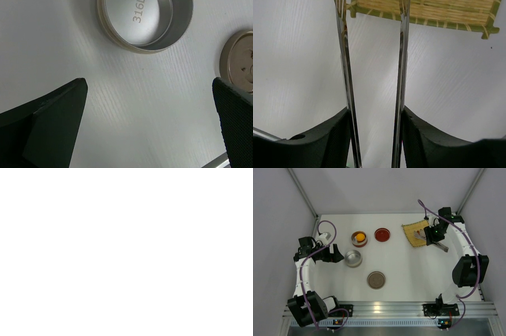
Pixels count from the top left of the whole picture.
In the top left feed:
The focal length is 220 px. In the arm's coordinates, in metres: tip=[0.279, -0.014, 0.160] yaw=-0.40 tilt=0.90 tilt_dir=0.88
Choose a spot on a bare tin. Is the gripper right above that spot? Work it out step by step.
Bare tin: pixel (143, 5)
Spot straight below the gripper: (111, 68)
Error right in the image ≈ 0.042 m
Error up in the image ≈ 0.084 m
Image right, in the arm's axes = (cos(yaw), sin(yaw)) = (cos(-0.40), sin(-0.40)) = (0.921, -0.389)
Image up, in the arm's axes = (-sin(yaw), cos(yaw)) = (0.389, 0.921)
Move = error right · image right + error up · image up = 0.042 · (0.921, -0.389) + 0.084 · (0.389, 0.921) = (0.071, 0.061) m
Goal = tip + move = (0.279, -0.014) + (0.071, 0.061) = (0.350, 0.047) m
Distance to move = √(0.071² + 0.061²) = 0.094 m
Lined up (within 0.02 m)? 0.094 ≥ 0.02, so no
